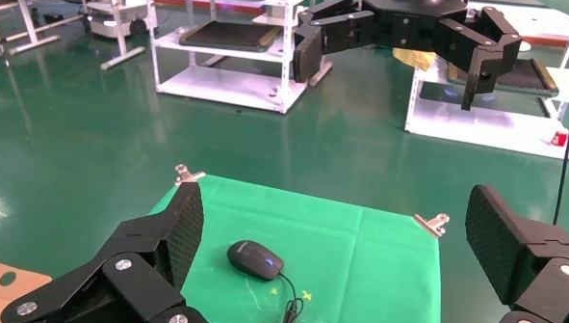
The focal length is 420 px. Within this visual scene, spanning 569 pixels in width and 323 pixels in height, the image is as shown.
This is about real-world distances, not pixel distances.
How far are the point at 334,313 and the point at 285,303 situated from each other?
0.276 feet

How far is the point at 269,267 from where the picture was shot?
0.734m

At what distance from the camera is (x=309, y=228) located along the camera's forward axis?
85.7 cm

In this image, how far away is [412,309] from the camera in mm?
692

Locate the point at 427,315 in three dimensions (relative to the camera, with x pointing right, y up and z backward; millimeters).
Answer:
(241, -259, -681)

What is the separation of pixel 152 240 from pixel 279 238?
726mm

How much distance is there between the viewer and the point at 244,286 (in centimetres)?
72.9

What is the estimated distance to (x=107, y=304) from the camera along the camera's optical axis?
10.2 centimetres

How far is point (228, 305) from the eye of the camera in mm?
695

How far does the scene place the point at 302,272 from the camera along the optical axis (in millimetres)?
760

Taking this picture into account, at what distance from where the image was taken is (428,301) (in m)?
0.707

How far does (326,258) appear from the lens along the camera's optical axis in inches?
31.07

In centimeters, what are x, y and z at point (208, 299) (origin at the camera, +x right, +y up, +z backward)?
(-12.6, -23.1, -70.5)

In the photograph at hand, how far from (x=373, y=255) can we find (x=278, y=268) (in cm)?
19.1

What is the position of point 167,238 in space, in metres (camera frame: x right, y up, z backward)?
(-0.034, -0.022, -0.122)
